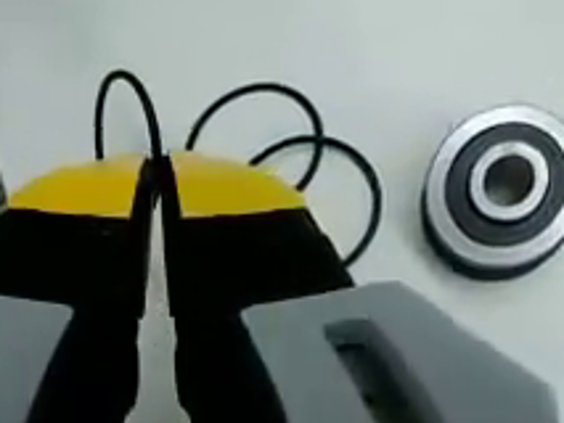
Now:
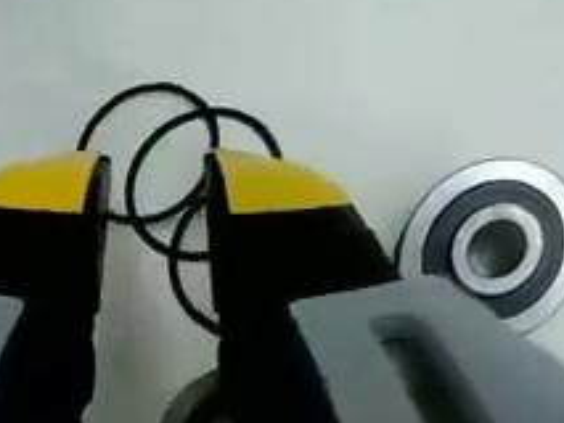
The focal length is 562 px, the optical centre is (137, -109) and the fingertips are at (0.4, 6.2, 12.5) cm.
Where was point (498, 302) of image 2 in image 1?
[511, 231]
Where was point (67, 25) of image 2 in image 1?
[118, 24]
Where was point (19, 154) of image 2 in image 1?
[68, 157]
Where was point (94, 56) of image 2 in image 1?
[145, 53]
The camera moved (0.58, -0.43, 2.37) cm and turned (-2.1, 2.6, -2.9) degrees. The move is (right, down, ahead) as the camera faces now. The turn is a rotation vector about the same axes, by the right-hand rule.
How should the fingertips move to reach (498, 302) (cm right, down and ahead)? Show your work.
Same point in image 1: (511, 231)
Lens distortion: too large to triangulate
Estimated depth ≈ 7.0 cm
Right of the camera ≈ 7.1 cm
Down from the camera ≈ 8.1 cm
From the fingertips = (right, down, depth) − fingertips = (7.1, 8.1, 7.0) − (0.4, 6.2, 12.5) = (6.7, 1.9, -5.5) cm
Would the fingertips close on that exact spot? no
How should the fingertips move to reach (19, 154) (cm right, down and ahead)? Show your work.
Same point in image 1: (68, 157)
Lens distortion: too large to triangulate
Estimated depth ≈ 16.2 cm
Right of the camera ≈ -3.7 cm
Down from the camera ≈ 8.4 cm
From the fingertips = (right, down, depth) − fingertips = (-3.7, 8.4, 16.2) − (0.4, 6.2, 12.5) = (-4.1, 2.2, 3.7) cm
Would the fingertips close on that exact spot? no
